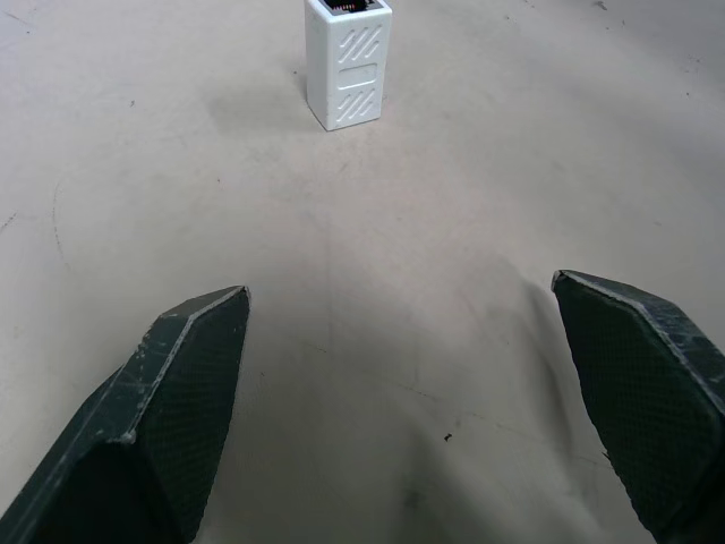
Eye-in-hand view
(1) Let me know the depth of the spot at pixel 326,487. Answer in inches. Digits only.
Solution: 3.3
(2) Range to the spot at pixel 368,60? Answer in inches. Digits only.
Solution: 5.2
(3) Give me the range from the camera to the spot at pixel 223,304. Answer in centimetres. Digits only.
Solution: 8.9
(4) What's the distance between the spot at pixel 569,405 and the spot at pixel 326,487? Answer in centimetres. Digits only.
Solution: 5.3
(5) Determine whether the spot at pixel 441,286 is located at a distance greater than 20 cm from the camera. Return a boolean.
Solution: false
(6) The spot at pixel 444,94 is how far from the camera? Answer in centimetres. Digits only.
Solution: 16.0
